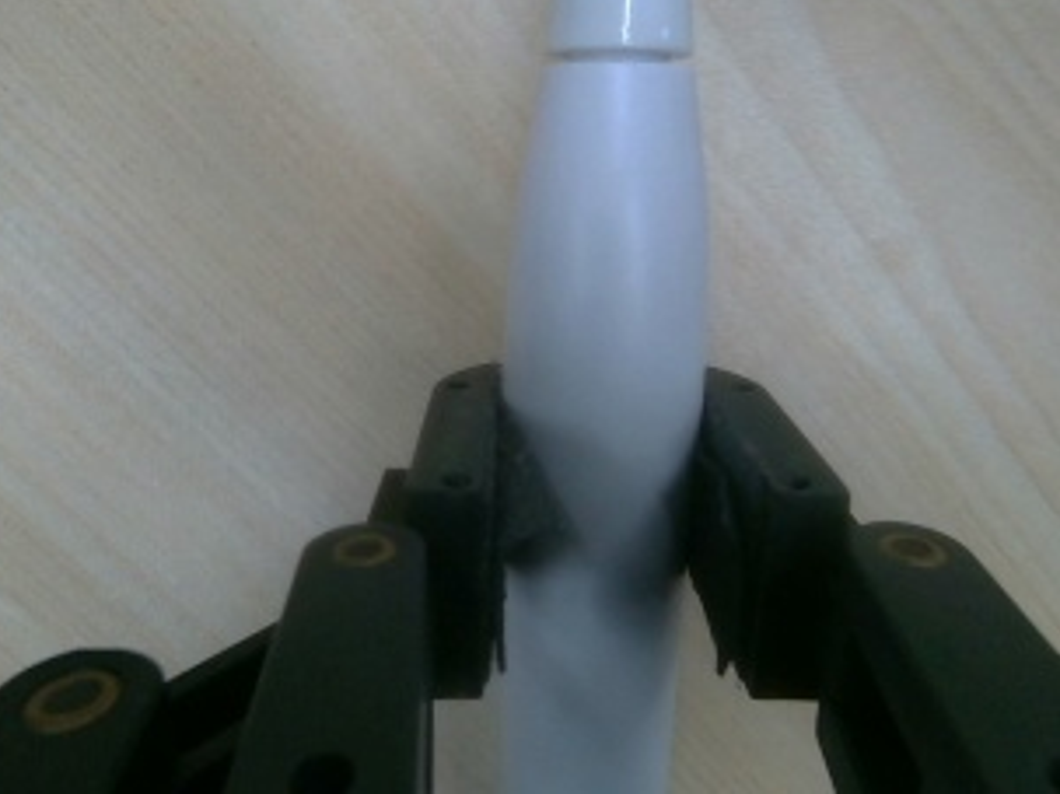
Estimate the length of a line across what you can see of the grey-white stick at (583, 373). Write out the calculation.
Real span ≈ 2.3 cm
Endpoints: (505, 371), (704, 377)
Span in pixels = √((704 − 505)² + (377 − 371)²) = 199 px
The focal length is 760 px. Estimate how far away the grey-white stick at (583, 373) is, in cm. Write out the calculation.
Depth = focal length × real span ÷ span in pixels = 760 × 2.3 ÷ 199 = 8.8 cm
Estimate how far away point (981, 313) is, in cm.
12.3
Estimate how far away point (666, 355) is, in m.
0.084
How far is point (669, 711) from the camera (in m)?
0.101
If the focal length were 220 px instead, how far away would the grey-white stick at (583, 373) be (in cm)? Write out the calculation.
Depth = focal length × real span ÷ span in pixels = 220 × 2.3 ÷ 199 = 2.5 cm
